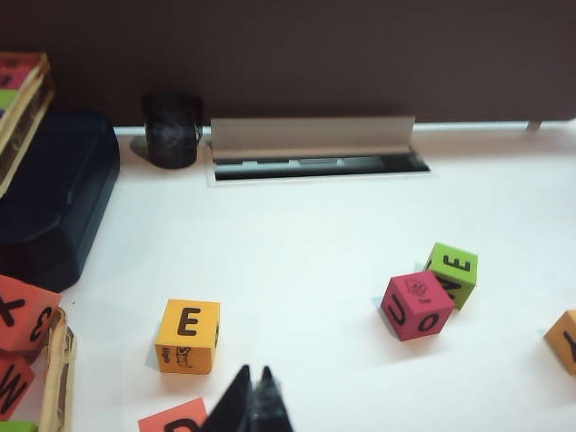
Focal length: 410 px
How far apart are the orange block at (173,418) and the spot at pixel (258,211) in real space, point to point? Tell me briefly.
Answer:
Estimated: 32.4 cm.
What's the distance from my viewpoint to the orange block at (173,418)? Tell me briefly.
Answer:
About 32.1 cm.
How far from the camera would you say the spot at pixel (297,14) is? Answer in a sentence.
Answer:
I'd say 61.1 cm.
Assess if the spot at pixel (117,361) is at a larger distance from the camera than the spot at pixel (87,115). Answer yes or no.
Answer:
no
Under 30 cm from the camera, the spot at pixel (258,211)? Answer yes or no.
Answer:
no
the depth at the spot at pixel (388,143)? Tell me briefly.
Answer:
77.5 cm or so.
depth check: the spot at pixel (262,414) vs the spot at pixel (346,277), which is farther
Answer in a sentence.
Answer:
The spot at pixel (346,277) is the farther one.
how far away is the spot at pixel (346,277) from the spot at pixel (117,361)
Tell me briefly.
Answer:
Roughly 27.1 cm in a straight line.
